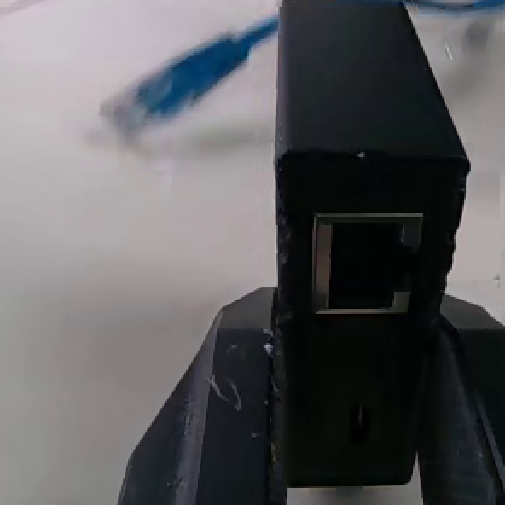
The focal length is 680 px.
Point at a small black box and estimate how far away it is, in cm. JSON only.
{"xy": [371, 159], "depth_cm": 7.1}
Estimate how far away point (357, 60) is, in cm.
8.8
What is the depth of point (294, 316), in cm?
8.0
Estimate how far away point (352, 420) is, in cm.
8.8
